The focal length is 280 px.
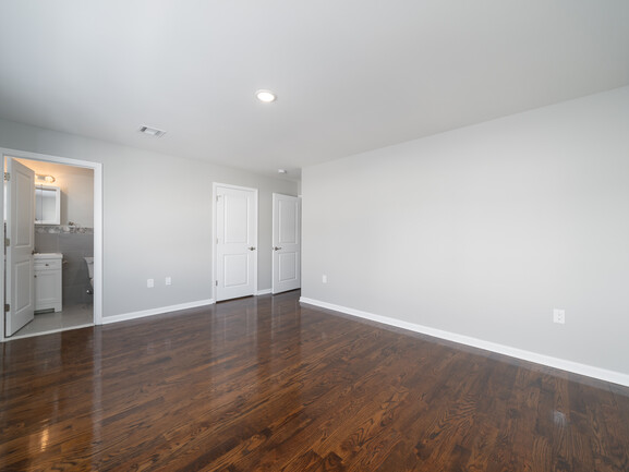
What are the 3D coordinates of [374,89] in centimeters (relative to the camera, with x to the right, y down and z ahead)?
(50, -119, 225)

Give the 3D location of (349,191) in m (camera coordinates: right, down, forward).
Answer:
(0.53, -0.66, 4.10)

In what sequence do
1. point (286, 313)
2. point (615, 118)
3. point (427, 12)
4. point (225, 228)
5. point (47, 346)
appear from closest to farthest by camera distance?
point (427, 12) → point (615, 118) → point (47, 346) → point (286, 313) → point (225, 228)

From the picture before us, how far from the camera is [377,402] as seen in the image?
1.91 meters

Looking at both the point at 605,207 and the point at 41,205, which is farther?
the point at 41,205

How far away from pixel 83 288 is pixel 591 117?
7031 mm

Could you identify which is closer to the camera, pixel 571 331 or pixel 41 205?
pixel 571 331

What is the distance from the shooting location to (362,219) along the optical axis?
3.93 metres

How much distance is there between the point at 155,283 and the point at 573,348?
4.87 m

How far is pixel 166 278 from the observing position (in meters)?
4.21

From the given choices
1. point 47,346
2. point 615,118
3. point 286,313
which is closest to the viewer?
point 615,118

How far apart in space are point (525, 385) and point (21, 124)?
17.8ft

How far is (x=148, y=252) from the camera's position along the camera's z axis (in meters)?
4.06

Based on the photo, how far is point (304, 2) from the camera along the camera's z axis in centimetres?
145

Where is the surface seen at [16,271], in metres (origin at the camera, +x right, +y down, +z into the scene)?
(-3.36, 0.41, 3.32)

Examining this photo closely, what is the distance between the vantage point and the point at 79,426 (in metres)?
1.73

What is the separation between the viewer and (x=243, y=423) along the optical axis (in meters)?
1.72

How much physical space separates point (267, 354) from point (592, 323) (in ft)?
9.26

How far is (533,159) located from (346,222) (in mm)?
2324

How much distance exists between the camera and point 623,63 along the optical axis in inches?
71.4

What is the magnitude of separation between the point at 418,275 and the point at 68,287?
5521 mm

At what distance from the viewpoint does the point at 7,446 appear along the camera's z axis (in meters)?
1.58

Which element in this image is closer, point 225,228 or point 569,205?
point 569,205
